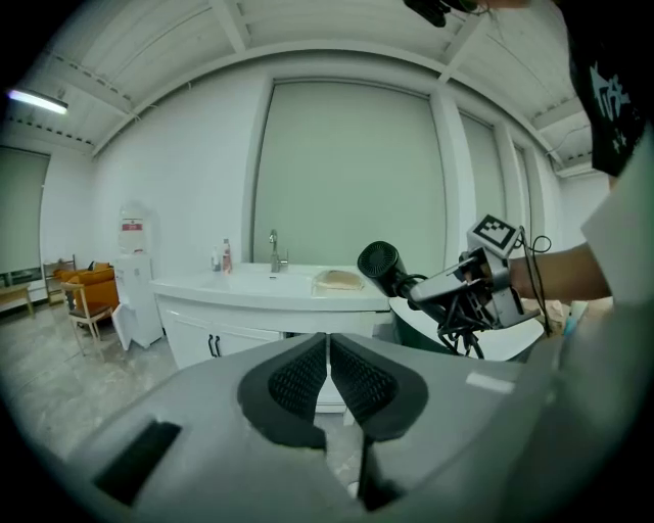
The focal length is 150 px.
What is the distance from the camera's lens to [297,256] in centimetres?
113.0

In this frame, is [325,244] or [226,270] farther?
[325,244]

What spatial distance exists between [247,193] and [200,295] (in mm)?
782

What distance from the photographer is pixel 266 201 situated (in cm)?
109.1

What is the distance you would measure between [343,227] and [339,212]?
0.364 feet

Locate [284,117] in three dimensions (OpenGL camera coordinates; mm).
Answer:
(-374, 1230, -1035)

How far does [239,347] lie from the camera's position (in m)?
0.534

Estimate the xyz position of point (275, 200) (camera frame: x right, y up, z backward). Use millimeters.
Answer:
(-395, 444, -1093)

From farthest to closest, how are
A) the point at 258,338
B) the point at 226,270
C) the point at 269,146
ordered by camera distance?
the point at 269,146 → the point at 226,270 → the point at 258,338

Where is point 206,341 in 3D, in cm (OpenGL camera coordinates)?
(-53.4, -36.5, -53.2)

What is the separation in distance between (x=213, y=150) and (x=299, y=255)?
3.621 feet

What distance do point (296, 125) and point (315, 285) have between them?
4.316 feet

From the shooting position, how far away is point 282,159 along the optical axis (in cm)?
106.8

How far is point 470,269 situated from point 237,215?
3.795 ft

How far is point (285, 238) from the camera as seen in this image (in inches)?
43.99

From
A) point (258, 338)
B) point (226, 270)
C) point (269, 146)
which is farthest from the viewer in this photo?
point (269, 146)

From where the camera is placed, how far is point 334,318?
0.529m

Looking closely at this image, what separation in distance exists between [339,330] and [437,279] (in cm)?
43.7

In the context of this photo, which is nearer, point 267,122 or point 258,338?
point 258,338

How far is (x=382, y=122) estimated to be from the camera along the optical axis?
1056 mm

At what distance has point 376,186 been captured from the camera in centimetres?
110.4

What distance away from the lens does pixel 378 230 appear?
3.709 ft
